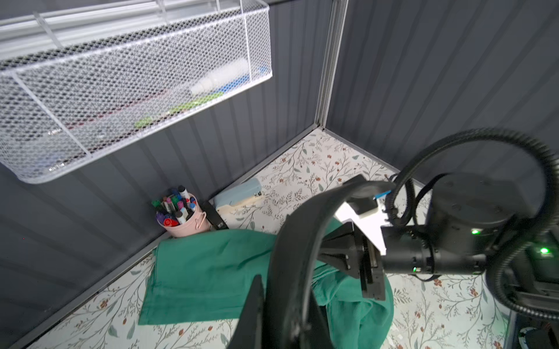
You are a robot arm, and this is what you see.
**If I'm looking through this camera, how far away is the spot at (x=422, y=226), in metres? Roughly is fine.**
0.25 metres

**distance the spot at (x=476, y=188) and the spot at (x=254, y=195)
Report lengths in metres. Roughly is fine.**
0.51 metres

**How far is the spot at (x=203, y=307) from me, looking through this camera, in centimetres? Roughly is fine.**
44 centimetres

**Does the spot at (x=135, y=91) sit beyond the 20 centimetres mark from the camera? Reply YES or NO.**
YES

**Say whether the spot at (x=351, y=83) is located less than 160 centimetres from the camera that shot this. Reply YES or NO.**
YES

